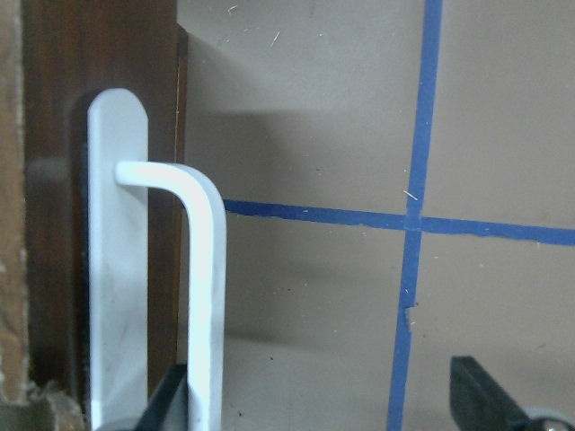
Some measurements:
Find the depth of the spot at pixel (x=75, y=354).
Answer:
The spot at pixel (x=75, y=354) sits about 5.1 inches away.
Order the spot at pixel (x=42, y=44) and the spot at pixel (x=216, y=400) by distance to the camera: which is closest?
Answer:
The spot at pixel (x=42, y=44), by the look of it.
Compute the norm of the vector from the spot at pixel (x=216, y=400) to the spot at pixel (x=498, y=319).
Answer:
About 7.6 inches.
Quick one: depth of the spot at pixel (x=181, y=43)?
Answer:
Around 10.8 inches.
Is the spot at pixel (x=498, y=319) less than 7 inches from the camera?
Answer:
No
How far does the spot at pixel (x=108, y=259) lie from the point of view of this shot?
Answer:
About 5.2 inches from the camera.
